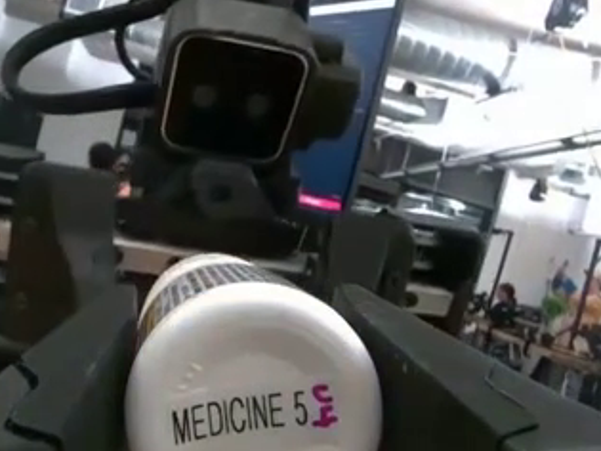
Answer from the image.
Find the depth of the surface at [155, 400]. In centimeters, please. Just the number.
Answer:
7.9
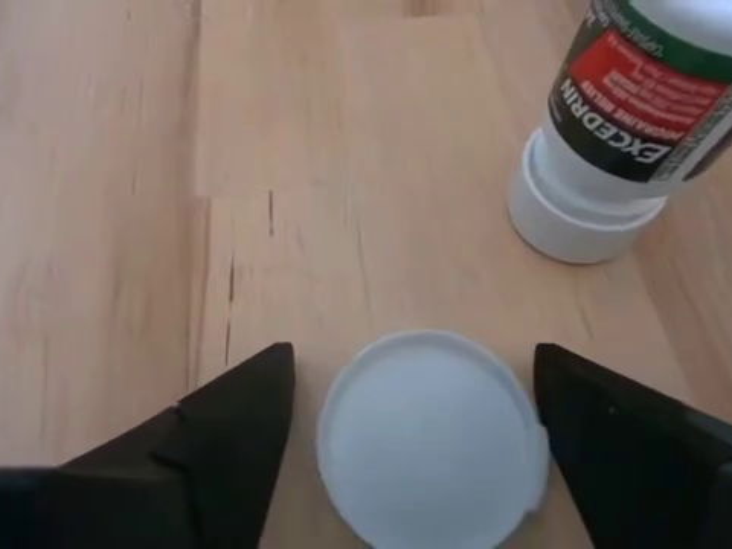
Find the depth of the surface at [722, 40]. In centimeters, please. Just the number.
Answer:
6.3
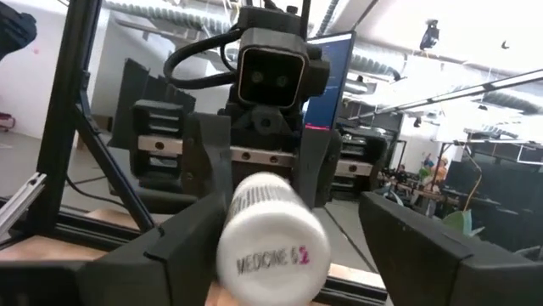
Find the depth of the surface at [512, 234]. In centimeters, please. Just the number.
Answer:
312.9
